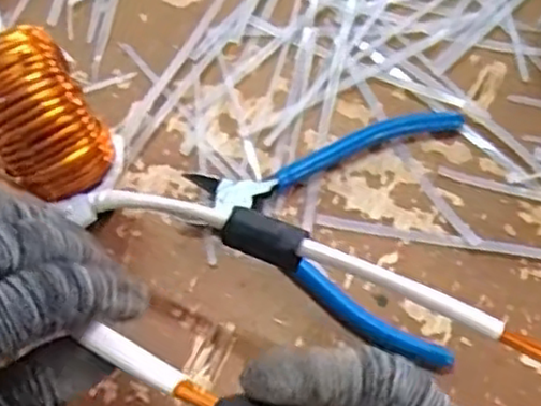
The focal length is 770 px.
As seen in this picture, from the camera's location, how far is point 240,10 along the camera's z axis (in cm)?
44.3

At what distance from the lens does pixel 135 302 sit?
0.911ft

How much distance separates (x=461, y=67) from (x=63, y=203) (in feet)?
0.750

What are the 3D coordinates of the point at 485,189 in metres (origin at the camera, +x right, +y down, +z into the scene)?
(0.112, -0.007, 0.397)

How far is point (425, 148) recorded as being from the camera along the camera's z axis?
16.10 inches

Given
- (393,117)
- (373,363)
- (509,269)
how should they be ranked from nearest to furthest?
(373,363), (509,269), (393,117)

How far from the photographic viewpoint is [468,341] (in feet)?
1.198

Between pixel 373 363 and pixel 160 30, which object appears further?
pixel 160 30

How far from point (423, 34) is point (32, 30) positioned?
0.695 ft

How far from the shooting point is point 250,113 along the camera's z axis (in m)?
0.419

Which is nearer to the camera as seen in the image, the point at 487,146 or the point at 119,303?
the point at 119,303

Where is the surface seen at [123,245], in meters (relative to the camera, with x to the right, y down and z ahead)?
(-0.074, 0.021, 0.390)

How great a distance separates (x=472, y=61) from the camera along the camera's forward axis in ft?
1.402

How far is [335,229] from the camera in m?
0.389

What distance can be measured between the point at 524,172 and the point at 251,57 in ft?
0.528

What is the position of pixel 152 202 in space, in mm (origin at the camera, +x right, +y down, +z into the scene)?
(-51, 0, 338)

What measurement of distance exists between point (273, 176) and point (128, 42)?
121 mm

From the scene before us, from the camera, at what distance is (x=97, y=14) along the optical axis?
1.472ft

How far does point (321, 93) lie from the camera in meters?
0.420

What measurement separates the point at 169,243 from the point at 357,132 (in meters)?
0.116

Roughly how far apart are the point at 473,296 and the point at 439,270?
2.1 cm

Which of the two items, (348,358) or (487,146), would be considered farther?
(487,146)

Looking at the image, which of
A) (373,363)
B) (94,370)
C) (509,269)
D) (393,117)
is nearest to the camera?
(373,363)
